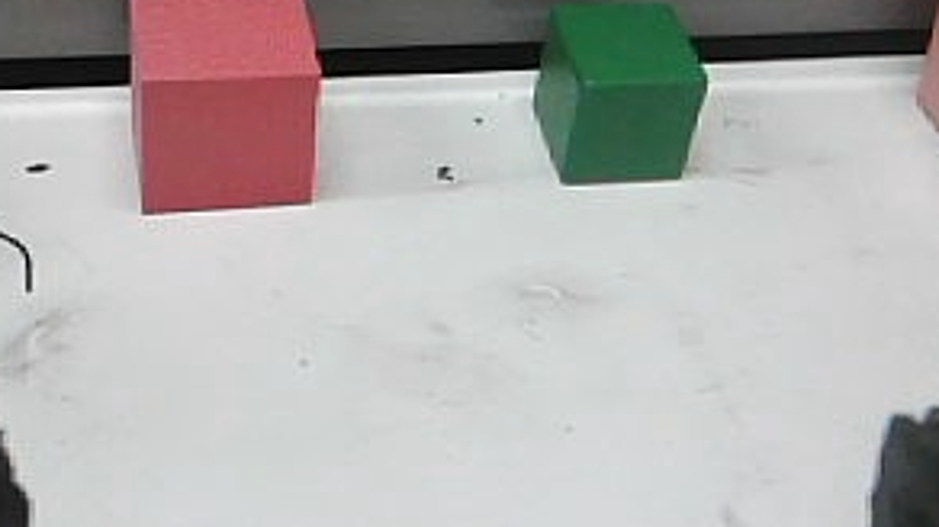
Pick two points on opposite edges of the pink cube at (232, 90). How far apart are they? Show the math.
True size ≈ 6.1 cm
Endpoints: (134, 93), (321, 88)
Size in the image = √((321 − 134)² + (93 − 88)²) = 187 px
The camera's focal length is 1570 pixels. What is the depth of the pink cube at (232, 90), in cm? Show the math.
Distance from the camera = focal length × true size ÷ size in the image = 1570 × 6.1 ÷ 187 = 51.2 cm
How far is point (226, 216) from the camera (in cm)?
55.5
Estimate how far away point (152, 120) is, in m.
0.523
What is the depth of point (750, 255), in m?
0.574
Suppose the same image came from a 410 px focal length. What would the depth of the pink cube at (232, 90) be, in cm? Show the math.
Distance from the camera = focal length × true size ÷ size in the image = 410 × 6.1 ÷ 187 = 13.4 cm
